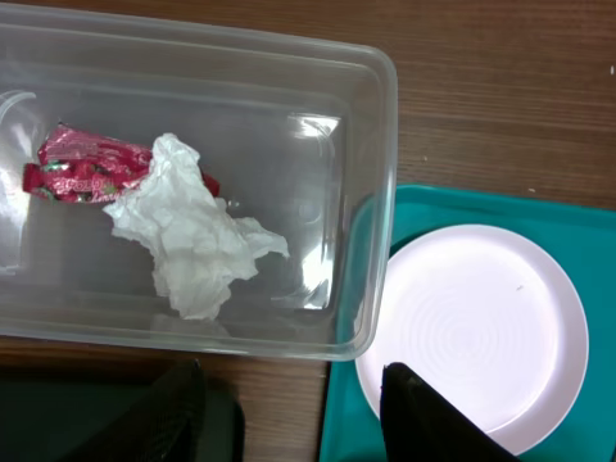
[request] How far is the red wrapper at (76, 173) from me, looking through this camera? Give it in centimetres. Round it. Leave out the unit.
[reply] 28
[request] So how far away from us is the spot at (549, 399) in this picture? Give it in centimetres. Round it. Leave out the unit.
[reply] 34
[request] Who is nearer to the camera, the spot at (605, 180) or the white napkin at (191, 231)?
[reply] white napkin at (191, 231)
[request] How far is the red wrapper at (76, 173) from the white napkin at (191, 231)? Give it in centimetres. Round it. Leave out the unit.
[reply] 9
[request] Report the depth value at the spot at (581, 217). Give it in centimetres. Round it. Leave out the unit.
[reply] 35
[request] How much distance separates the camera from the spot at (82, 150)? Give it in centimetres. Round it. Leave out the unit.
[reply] 28
